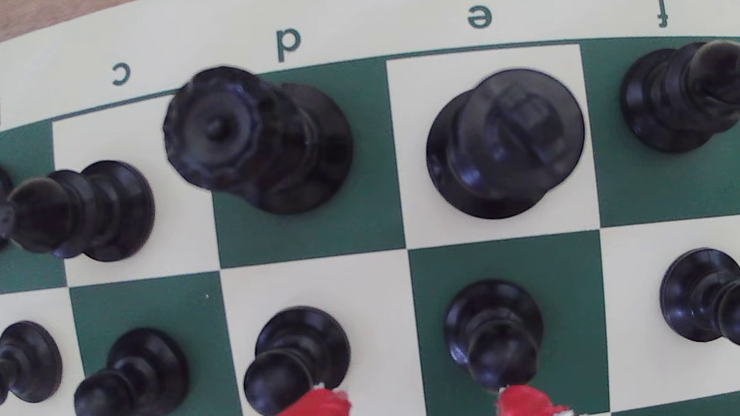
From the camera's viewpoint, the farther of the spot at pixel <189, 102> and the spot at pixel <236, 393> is the spot at pixel <236, 393>.
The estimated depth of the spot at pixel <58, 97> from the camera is 14.6 cm.
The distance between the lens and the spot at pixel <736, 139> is 13.3 cm.
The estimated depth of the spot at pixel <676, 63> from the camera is 11.1 cm.
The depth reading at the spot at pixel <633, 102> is 13.2 cm.
